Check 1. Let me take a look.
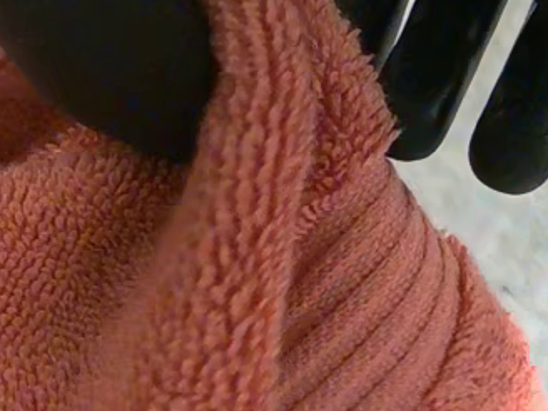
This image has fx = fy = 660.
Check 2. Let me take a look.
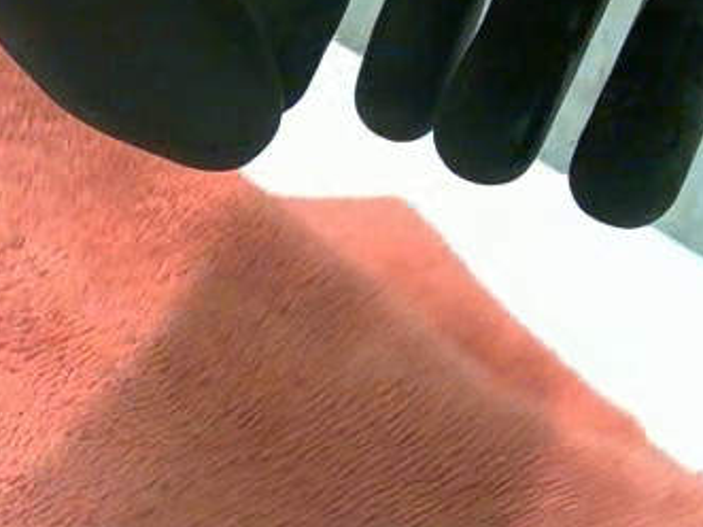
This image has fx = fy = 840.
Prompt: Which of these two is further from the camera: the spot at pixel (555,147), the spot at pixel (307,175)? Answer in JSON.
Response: {"value": "spot at pixel (555,147)"}

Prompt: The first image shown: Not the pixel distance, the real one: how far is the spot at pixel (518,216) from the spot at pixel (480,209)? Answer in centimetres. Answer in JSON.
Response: {"value_cm": 3.4}

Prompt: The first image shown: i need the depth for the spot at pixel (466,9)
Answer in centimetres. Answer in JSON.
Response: {"value_cm": 12.8}

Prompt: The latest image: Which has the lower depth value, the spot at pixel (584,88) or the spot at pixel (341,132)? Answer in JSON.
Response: {"value": "spot at pixel (341,132)"}

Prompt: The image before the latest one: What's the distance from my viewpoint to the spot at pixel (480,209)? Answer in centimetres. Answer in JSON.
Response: {"value_cm": 59.2}

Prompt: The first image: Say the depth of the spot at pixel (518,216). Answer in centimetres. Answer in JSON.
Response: {"value_cm": 57.6}

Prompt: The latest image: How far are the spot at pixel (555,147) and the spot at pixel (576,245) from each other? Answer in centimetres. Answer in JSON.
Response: {"value_cm": 12.2}

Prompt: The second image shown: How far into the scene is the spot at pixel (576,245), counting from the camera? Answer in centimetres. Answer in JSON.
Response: {"value_cm": 53.0}

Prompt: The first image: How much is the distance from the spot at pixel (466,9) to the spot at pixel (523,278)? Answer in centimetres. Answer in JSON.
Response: {"value_cm": 49.4}

